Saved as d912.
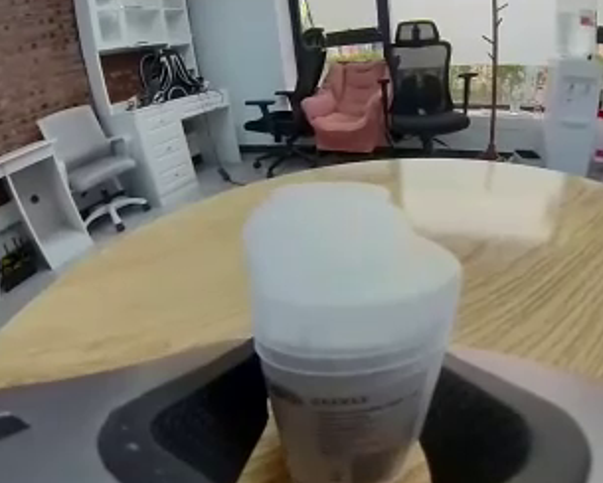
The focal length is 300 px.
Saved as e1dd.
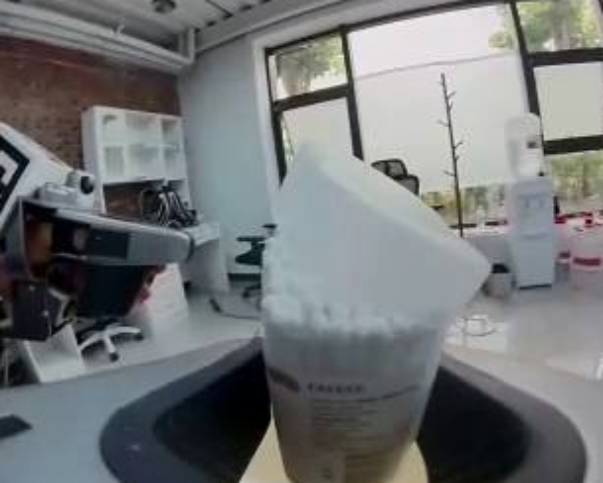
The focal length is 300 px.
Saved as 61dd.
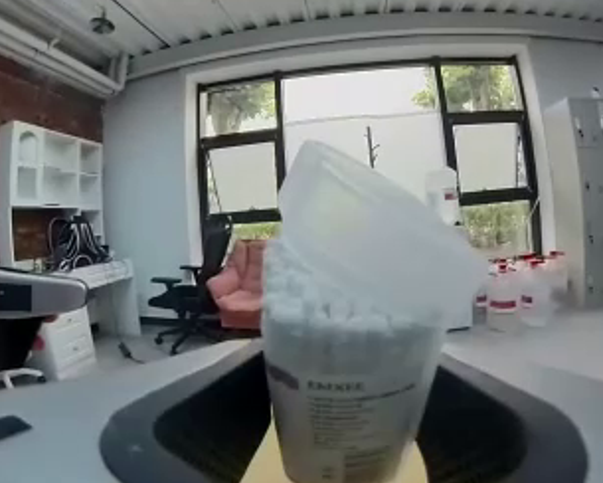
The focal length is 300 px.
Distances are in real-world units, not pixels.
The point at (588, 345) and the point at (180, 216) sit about 3.57 meters from each other.
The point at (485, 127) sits 2.57 meters from the camera.
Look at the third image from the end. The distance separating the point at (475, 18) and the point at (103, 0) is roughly 3.02 meters.
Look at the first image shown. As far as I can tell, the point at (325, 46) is 1.99 meters from the camera.
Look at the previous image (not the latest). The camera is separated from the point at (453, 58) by 2.25 meters.
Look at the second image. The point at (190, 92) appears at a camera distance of 3.21 meters.
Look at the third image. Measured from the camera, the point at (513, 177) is 2.59 meters away.
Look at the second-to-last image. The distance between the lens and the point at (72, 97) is 2.18 meters.
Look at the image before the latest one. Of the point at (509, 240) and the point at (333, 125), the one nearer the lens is the point at (509, 240).
